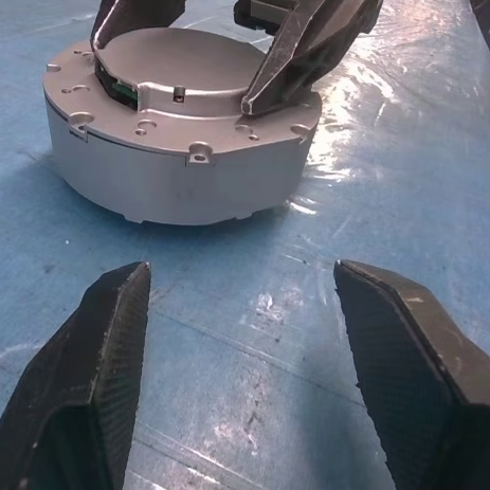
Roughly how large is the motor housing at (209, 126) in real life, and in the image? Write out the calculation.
Actual span ≈ 7.9 cm
Edge pixels: (50, 126), (315, 126)
Span in the image = 315 - 50 = 265 px
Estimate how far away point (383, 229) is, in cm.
15.7
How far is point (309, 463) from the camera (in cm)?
9.2
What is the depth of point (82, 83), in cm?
13.0
